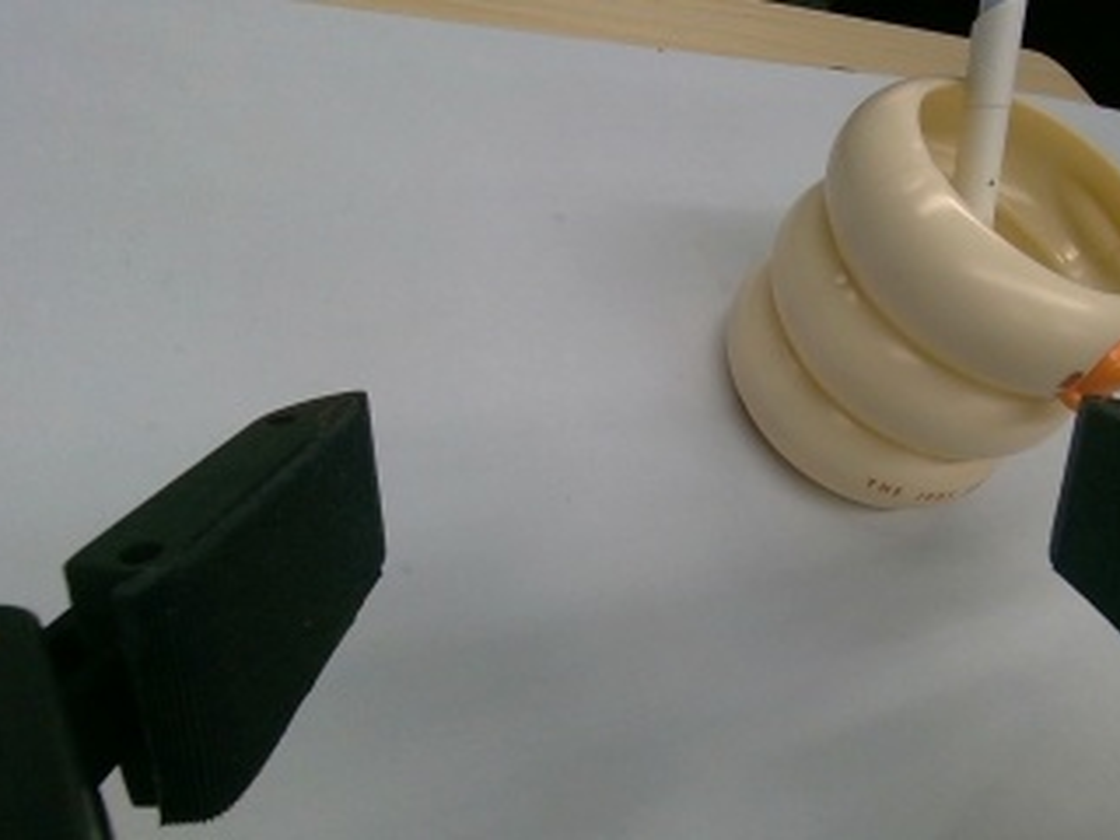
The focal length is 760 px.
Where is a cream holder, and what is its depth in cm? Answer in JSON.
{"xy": [929, 323], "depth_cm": 18.2}
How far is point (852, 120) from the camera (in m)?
0.20
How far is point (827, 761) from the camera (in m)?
0.20
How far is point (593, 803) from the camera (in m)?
0.17
